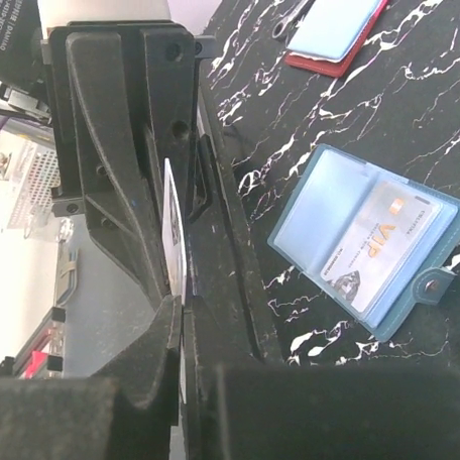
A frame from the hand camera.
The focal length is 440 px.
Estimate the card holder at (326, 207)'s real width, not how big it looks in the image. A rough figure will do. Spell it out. one hundred two millimetres
